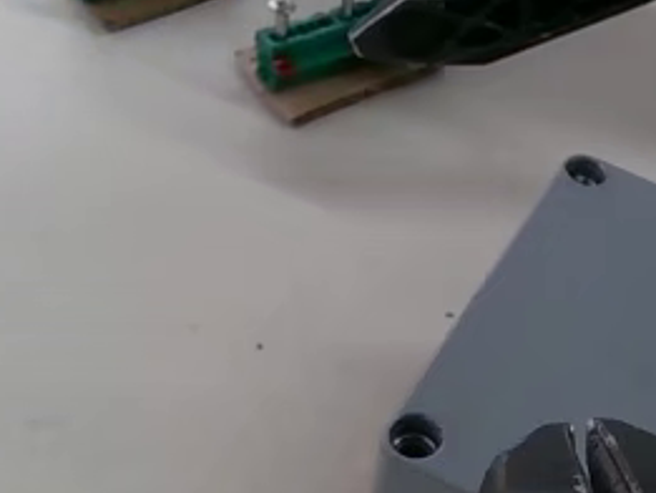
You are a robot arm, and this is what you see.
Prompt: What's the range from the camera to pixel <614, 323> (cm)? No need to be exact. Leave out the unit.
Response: 15

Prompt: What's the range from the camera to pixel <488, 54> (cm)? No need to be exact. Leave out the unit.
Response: 24

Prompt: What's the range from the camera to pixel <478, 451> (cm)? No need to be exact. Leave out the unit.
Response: 13

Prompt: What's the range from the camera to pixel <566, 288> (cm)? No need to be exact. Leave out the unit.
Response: 16

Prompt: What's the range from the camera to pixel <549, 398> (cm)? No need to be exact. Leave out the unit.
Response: 14

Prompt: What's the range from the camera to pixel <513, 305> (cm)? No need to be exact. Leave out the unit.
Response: 15

